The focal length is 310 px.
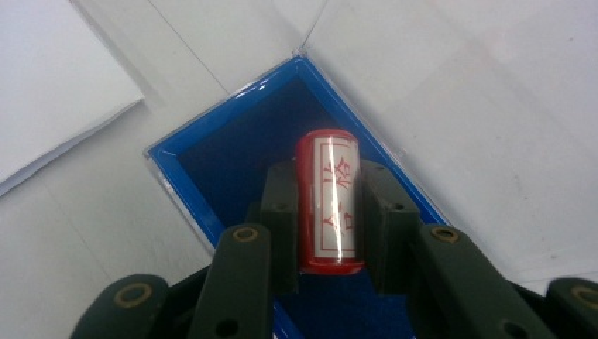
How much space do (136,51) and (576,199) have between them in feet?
0.784

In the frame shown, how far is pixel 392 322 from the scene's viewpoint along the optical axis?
121 mm

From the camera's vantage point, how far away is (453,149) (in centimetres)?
15.8

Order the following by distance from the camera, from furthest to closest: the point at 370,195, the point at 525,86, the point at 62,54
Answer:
the point at 525,86 > the point at 62,54 > the point at 370,195

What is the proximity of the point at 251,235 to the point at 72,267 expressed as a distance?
0.105 meters

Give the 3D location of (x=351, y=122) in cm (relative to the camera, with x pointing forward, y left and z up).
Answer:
(13.7, -2.4, 2.1)

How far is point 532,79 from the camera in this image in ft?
0.566

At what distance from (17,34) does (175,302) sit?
0.163m

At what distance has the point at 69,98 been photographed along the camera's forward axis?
13.7 centimetres

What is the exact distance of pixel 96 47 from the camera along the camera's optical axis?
5.75 inches

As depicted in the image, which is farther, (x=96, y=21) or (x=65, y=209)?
(x=96, y=21)

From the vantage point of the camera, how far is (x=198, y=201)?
0.410 ft

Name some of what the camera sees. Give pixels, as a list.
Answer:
- blue-lined clear case (227, 150)

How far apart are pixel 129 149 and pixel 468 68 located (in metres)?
0.183

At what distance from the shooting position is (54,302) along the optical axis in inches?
4.93

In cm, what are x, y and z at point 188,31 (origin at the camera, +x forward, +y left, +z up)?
(16.2, 5.8, 7.3)

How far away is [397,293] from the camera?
7.7 centimetres

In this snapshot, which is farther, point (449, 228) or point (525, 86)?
point (525, 86)
